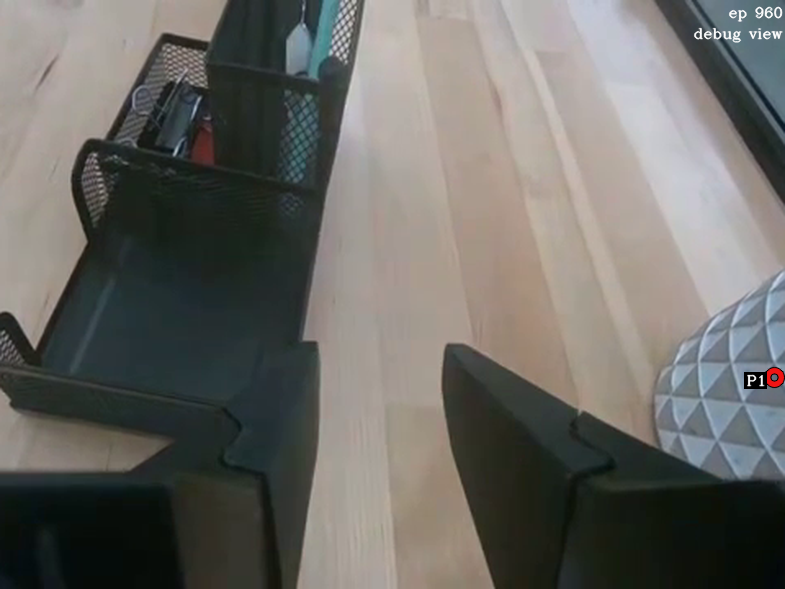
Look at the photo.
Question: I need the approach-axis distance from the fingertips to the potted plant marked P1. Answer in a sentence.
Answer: The potted plant marked P1 is 2.8 in ahead.

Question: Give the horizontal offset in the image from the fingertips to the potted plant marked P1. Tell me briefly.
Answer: Looks like 5.9 in to the right.

